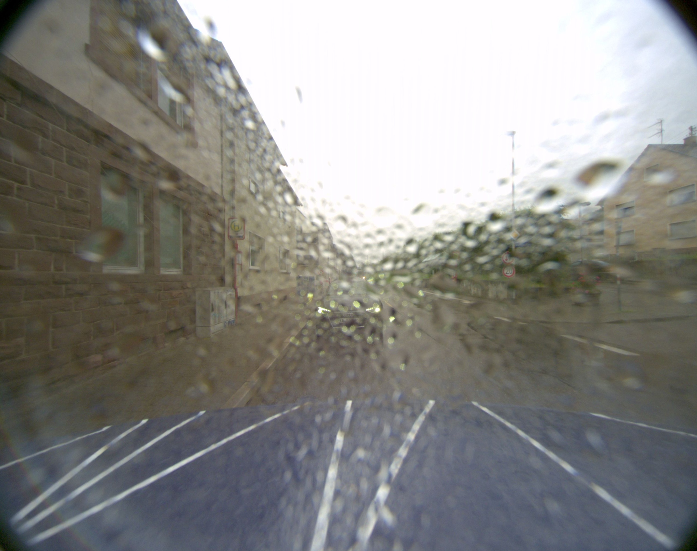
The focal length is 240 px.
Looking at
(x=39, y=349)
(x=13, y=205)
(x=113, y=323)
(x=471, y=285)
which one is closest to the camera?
(x=13, y=205)

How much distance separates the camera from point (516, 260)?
1403 centimetres

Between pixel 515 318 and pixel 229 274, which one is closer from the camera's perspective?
pixel 229 274

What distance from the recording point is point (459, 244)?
70.5 ft

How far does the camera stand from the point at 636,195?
22510 millimetres

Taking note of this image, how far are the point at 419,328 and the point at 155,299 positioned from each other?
645 centimetres

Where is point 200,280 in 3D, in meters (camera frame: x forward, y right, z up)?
(5.97, -3.64, -0.05)

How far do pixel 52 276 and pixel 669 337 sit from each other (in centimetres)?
1157

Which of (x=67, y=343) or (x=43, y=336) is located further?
(x=67, y=343)

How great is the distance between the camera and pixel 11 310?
257cm

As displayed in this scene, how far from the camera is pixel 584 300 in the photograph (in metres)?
9.14

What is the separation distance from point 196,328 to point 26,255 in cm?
308

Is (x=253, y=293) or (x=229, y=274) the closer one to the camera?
(x=229, y=274)

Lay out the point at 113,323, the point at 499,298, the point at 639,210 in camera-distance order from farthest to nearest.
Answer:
the point at 639,210 → the point at 499,298 → the point at 113,323

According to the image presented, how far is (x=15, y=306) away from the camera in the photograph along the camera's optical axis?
2.60m

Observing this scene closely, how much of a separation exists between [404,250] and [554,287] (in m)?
28.9

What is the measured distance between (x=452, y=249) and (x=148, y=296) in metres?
23.1

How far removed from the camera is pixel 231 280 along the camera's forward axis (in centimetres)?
720

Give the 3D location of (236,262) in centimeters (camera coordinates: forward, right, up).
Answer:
(692, -321, 45)

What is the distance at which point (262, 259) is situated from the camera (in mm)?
10454

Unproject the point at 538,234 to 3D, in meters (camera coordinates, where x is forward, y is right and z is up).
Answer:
(12.10, 9.34, 2.16)

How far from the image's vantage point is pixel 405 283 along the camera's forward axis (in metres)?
29.8

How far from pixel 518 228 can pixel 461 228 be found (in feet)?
26.7
